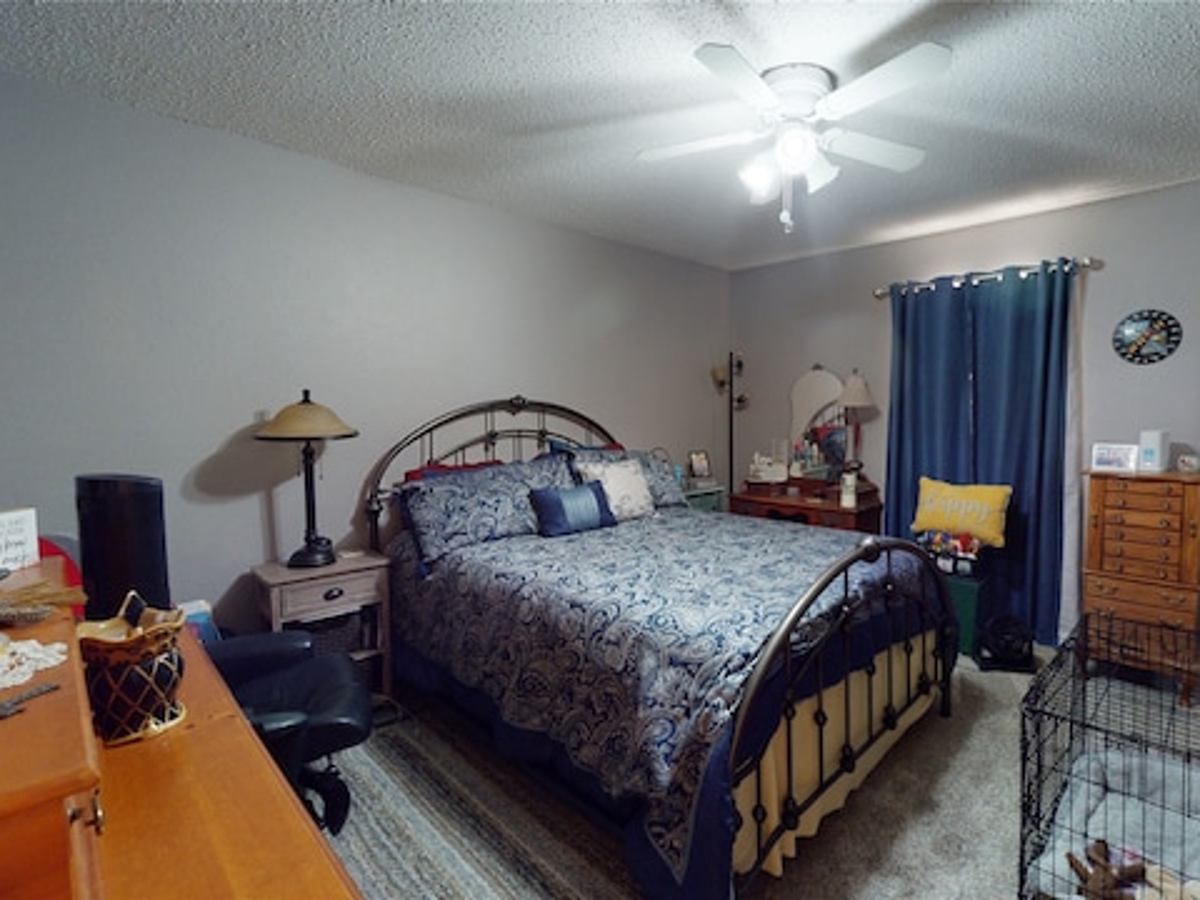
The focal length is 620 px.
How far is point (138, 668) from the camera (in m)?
1.042
